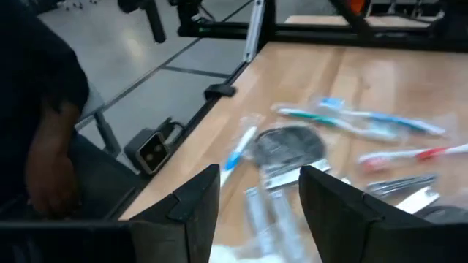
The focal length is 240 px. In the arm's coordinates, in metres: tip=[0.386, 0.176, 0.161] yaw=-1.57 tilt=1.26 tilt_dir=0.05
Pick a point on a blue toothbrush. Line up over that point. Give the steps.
Blue toothbrush: at (238, 153)
Going straight down, the gripper lands: below the picture
Error right in the picture ≈ -0.028 m
Error up in the picture ≈ 0.157 m
Picture right, in the arm's axes = (cos(yaw), sin(yaw)) = (cos(-1.57), sin(-1.57)) = (0.001, -1.000)
Picture up, in the arm's axes = (-sin(yaw), cos(yaw)) = (1.000, 0.001)
Move = error right · picture right + error up · picture up = -0.028 · (0.001, -1.000) + 0.157 · (1.000, 0.001) = (0.157, 0.028) m
New position = tip + move = (0.386, 0.176) + (0.157, 0.028) = (0.543, 0.204) m
Distance to move = √(0.157² + 0.028²) = 0.159 m
Already lined up (within 0.02 m)? 0.159 ≥ 0.02, so no
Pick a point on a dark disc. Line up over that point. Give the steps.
Dark disc: at (287, 145)
Going straight down, the gripper lands: below the picture
Error right in the picture ≈ 0.038 m
Error up in the picture ≈ 0.157 m
Picture right, in the arm's axes = (cos(yaw), sin(yaw)) = (cos(-1.57), sin(-1.57)) = (0.001, -1.000)
Picture up, in the arm's axes = (-sin(yaw), cos(yaw)) = (1.000, 0.001)
Move = error right · picture right + error up · picture up = 0.038 · (0.001, -1.000) + 0.157 · (1.000, 0.001) = (0.157, -0.038) m
New position = tip + move = (0.386, 0.176) + (0.157, -0.038) = (0.543, 0.138) m
Distance to move = √(0.157² + (-0.038)²) = 0.162 m
Already lined up (within 0.02 m)? 0.162 ≥ 0.02, so no
